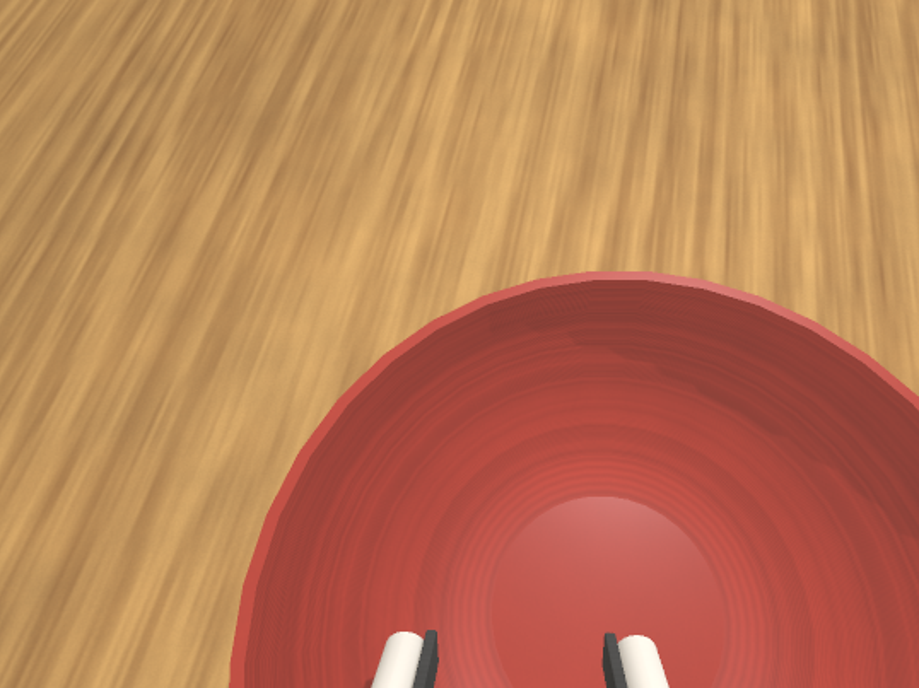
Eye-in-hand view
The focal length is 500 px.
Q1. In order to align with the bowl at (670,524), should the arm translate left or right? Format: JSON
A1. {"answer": "right"}

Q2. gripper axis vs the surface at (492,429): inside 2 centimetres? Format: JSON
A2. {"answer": false}

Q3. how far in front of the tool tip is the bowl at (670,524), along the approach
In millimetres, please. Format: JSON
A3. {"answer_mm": 54}

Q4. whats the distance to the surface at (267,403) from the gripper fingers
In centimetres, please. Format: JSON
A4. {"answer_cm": 12.6}

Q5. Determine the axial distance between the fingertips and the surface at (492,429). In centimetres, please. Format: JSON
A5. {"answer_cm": 6.0}

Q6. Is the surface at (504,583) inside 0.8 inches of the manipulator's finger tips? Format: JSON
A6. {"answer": false}

